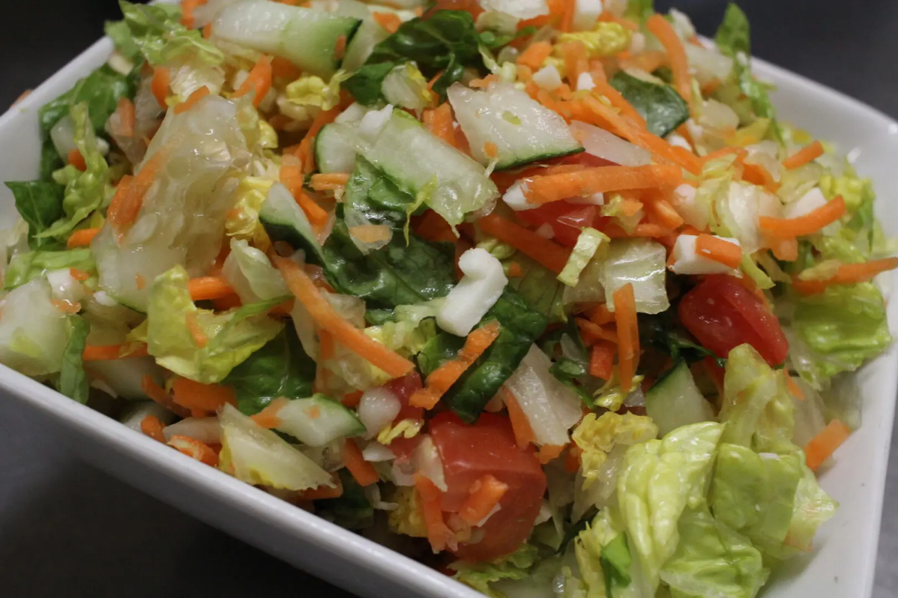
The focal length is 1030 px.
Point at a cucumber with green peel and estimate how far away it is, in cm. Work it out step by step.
Pixel: (289, 223)
Opposite edges: (268, 195), (321, 264)
Size in pixels = sqrt((321 - 268)**2 + (264 - 195)**2) = 87 px
Physical size ~ 1.8 cm
Depth = focal length * physical size / size in pixels = 1030 * 1.8 / 87 = 21.3 cm
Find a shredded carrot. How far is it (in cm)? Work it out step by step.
Pixel: (600, 180)
Opposite edges: (524, 191), (680, 173)
Size in pixels = sqrt((680 - 524)**2 + (191 - 173)**2) = 157 px
Physical size ~ 3.3 cm
Depth = focal length * physical size / size in pixels = 1030 * 3.3 / 157 = 21.6 cm
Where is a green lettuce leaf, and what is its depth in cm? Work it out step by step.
Pixel: (664, 489)
Opposite edges: (641, 567), (692, 425)
Size in pixels = sqrt((692 - 641)**2 + (567 - 425)**2) = 151 px
Physical size ~ 3.0 cm
Depth = focal length * physical size / size in pixels = 1030 * 3.0 / 151 = 20.5 cm
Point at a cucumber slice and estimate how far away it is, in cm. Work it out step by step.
Pixel: (428, 168)
Opposite edges: (363, 123), (491, 205)
Size in pixels = sqrt((491 - 363)**2 + (205 - 123)**2) = 152 px
Physical size ~ 3.2 cm
Depth = focal length * physical size / size in pixels = 1030 * 3.2 / 152 = 21.7 cm
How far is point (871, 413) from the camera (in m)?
0.232
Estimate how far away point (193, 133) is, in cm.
21.7
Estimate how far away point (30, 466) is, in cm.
27.7
